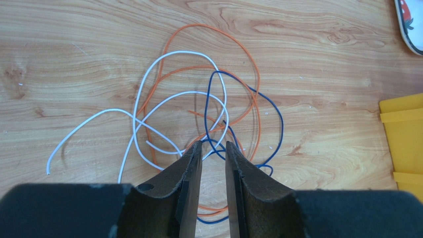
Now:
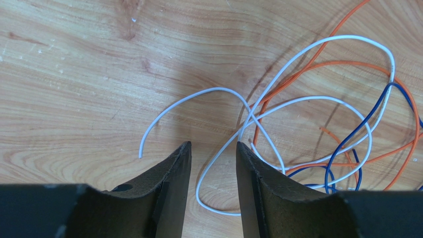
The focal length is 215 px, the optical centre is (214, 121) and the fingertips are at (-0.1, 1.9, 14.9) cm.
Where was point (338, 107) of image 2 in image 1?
[196, 96]
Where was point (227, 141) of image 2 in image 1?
[126, 148]
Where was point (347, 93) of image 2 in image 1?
[197, 86]
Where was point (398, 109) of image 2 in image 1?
[234, 86]
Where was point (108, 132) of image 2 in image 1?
[16, 178]
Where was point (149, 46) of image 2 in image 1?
[39, 98]
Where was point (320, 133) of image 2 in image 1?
[194, 117]
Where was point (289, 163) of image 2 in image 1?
[185, 147]
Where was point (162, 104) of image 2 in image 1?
[61, 137]
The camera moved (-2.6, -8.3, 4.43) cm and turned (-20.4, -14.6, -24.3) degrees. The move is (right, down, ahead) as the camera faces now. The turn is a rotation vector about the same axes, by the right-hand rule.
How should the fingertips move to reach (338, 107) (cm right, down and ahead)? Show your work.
Same point in image 1: (196, 96)
Lens distortion: small
With the camera's turn undone = (196, 96) rotated by (20.4, 14.6, 24.3) degrees = (283, 18)
Parallax in y = 18 - 107 = -89 px
Pixels from centre = 18 - 121 = -103 px
Depth = (focal length * move down - pixels from centre * move ahead) / parallax = (215 * (-8.3) - (-103) * 4.43) / (-89) = (-1784.5 - (-456.29)) / (-89) = -1328.21 / (-89) = 14.9 cm
Right of the camera = (x - centre x) * depth / focal length = (338 - 214) * 14.9 / 215 = 8.6 cm
Down from the camera = (y - centre y) * depth / focal length = (107 - 121) * 14.9 / 215 = -1.0 cm
Offset = (right, down, depth) - fingertips = (8.6, -1.0, 14.9) - (-0.1, 1.9, 14.9) = (8.7, -2.9, 0.0) cm
Between the fingers? no
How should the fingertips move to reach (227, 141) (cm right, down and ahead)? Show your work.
Same point in image 1: (126, 148)
Lens distortion: small
With the camera's turn undone = (126, 148) rotated by (20.4, 14.6, 24.3) degrees = (195, 46)
Parallax in y = 46 - 141 = -95 px
Pixels from centre = 46 - 121 = -75 px
Depth = (focal length * move down - pixels from centre * move ahead) / parallax = (215 * (-8.3) - (-75) * 4.43) / (-95) = (-1784.5 - (-332.25)) / (-95) = -1452.25 / (-95) = 15.3 cm
Right of the camera = (x - centre x) * depth / focal length = (227 - 214) * 15.3 / 215 = 0.9 cm
Down from the camera = (y - centre y) * depth / focal length = (141 - 121) * 15.3 / 215 = 1.4 cm
Offset = (right, down, depth) - fingertips = (0.9, 1.4, 15.3) - (-0.1, 1.9, 14.9) = (1.0, -0.5, 0.4) cm
Between the fingers? maybe
